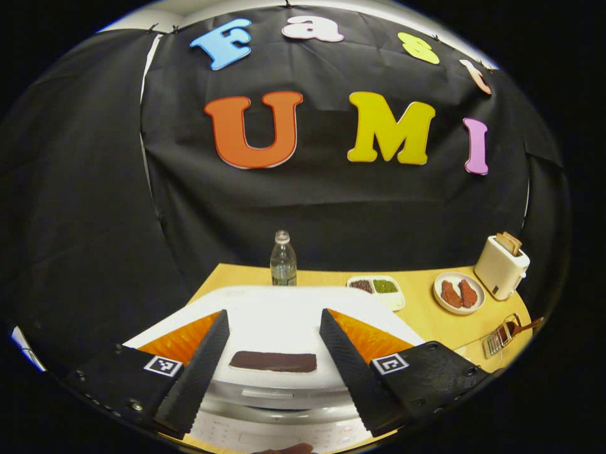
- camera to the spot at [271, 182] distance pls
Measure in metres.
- 0.63 metres.
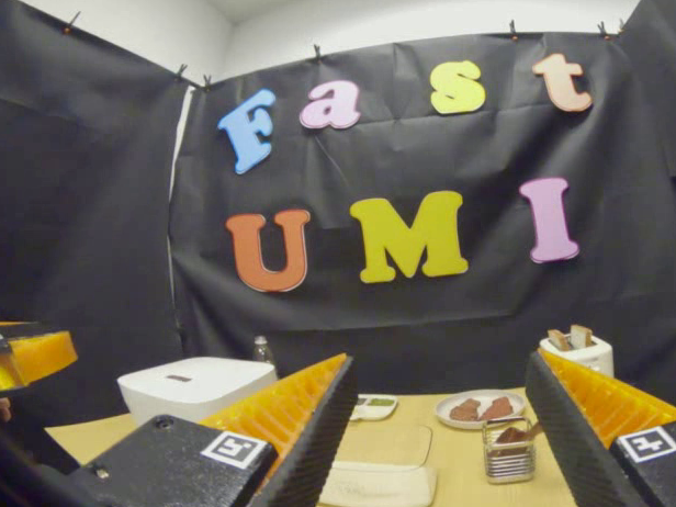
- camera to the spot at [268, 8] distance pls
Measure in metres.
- 2.14 metres.
